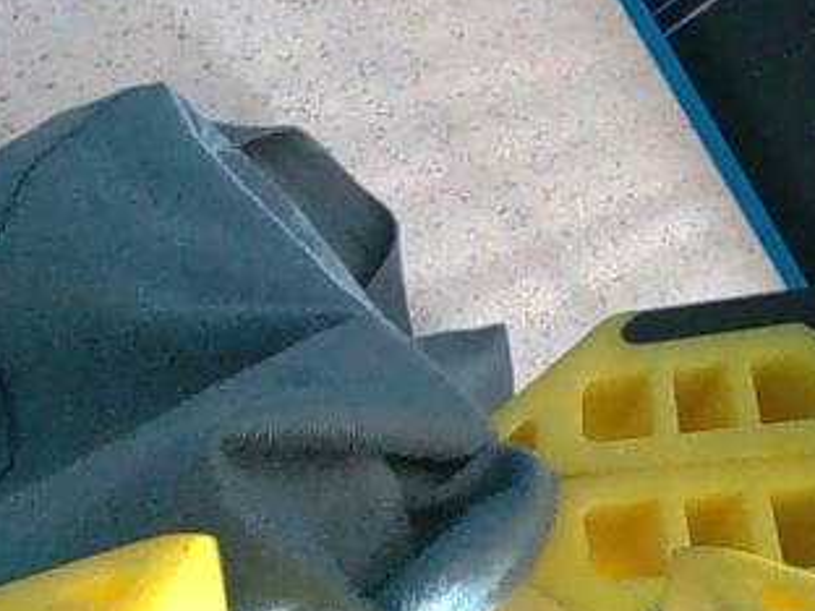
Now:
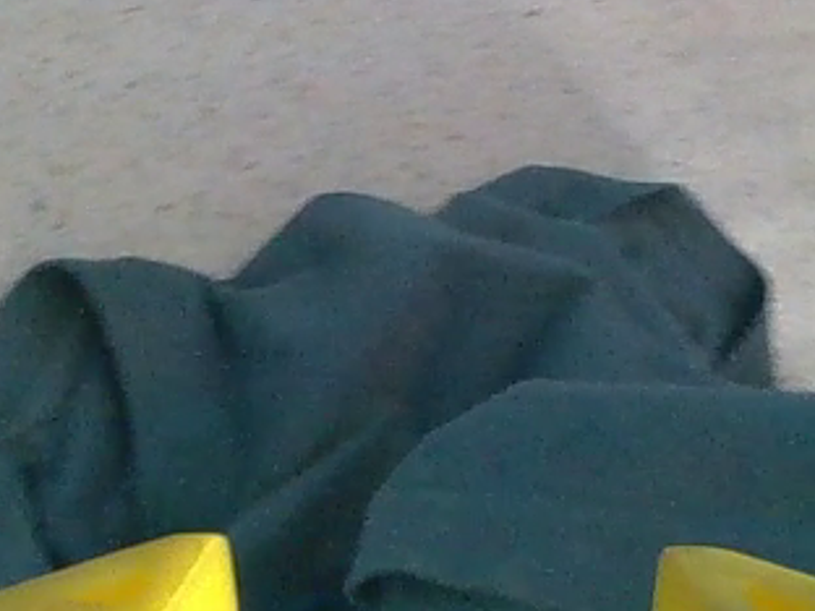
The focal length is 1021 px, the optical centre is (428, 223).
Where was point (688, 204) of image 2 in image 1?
[313, 149]
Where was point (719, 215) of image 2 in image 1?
[347, 159]
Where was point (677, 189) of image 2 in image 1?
[301, 133]
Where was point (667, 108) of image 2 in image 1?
[288, 54]
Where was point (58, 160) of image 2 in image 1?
out of view
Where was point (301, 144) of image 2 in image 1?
out of view
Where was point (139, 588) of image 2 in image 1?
on the gripper
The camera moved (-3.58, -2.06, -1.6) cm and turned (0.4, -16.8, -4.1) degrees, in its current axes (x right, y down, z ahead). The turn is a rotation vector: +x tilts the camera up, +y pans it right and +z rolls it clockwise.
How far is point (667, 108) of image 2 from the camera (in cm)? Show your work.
In image 1: (288, 54)
Lens distortion: small
Without the rotation = (288, 54) rotated by (-0.4, 16.8, 4.1) degrees = (602, 62)
Shift in x = 602 - 667 = -65 px
Pixels from centre = 602 - 428 = 174 px
Depth = (focal length × move right - pixels from centre × move ahead) / shift = (1021 × (-3.58) - 174 × (-1.6)) / (-65) = (-3655.18 - (-278.4)) / (-65) = -3376.78 / (-65) = 52.0 cm
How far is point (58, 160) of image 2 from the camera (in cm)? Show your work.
In image 1: out of view, so can't triangulate
Estimated depth ≈ 35.7 cm
